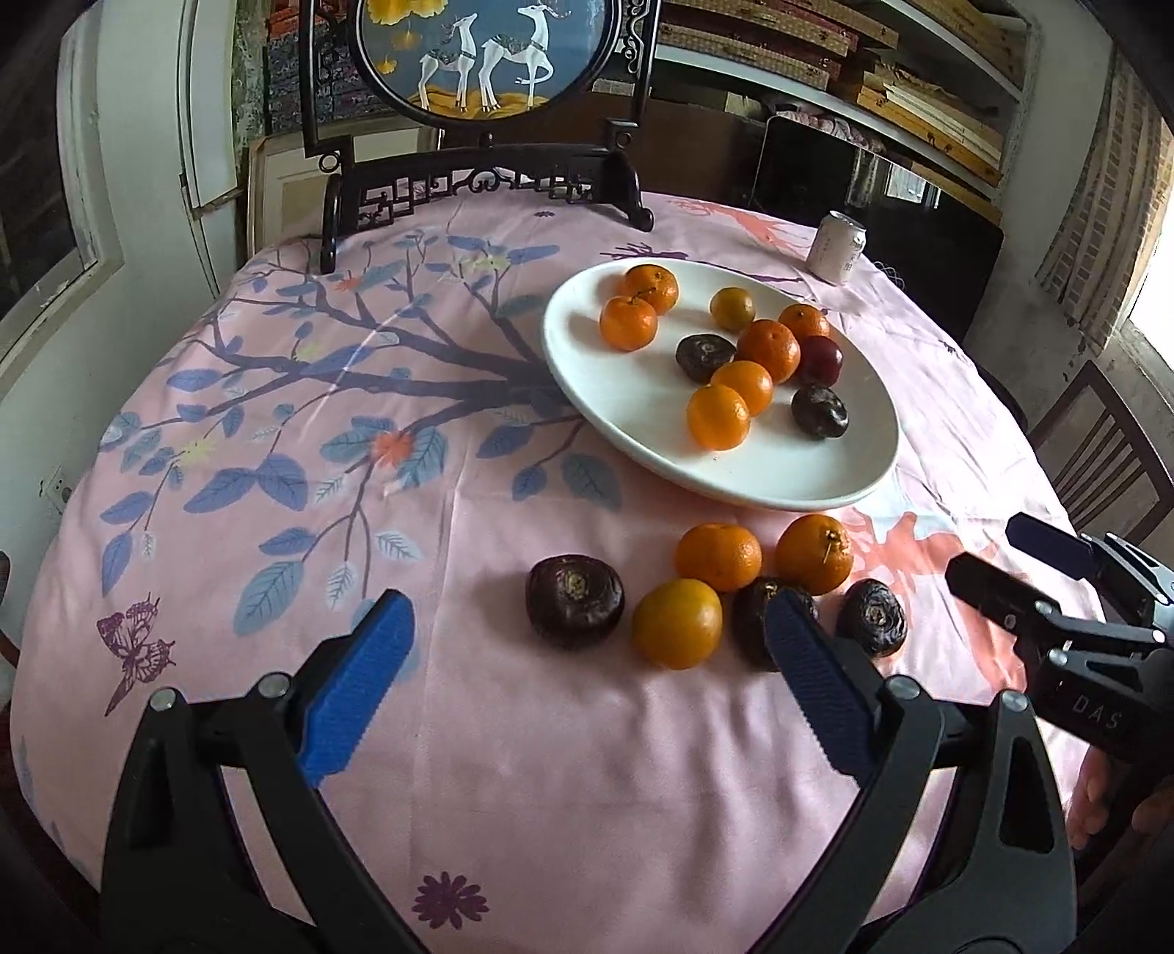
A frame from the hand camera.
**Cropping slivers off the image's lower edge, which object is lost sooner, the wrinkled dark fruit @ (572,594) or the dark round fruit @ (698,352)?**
The wrinkled dark fruit

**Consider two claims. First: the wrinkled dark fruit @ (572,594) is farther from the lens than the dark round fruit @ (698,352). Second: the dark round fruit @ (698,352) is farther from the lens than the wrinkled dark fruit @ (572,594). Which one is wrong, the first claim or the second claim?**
The first claim

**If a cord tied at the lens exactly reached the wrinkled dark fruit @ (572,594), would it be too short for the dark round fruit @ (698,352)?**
Yes

